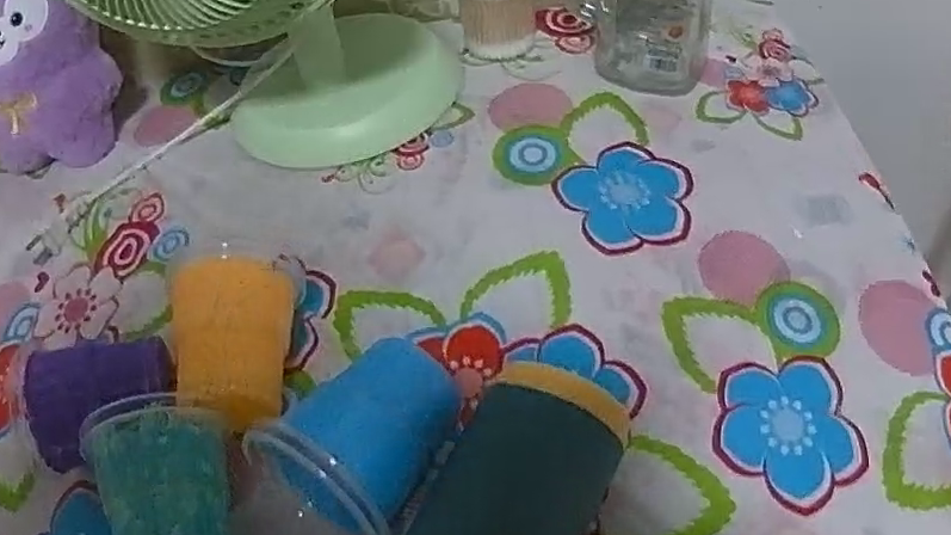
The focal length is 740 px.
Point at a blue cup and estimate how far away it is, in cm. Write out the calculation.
Pixel: (354, 441)
Endpoints: (327, 380), (416, 490)
Span in pixels = sqrt((416 - 327)^2 + (490 - 380)^2) = 141 px
Real span: about 6.1 cm
Distance from the camera = focal length * real span / span in pixels = 740 * 6.1 / 141 = 32.0 cm
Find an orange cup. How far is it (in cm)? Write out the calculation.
Pixel: (227, 338)
Endpoints: (225, 426), (235, 255)
Span in pixels = sqrt((235 - 225)^2 + (426 - 255)^2) = 171 px
Real span: about 8.4 cm
Distance from the camera = focal length * real span / span in pixels = 740 * 8.4 / 171 = 36.4 cm
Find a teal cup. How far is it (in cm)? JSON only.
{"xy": [168, 499], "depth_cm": 29.7}
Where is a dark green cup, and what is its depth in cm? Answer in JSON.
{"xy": [500, 518], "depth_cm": 27.9}
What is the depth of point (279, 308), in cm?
36.4
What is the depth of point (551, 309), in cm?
39.2
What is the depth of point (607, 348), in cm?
37.4
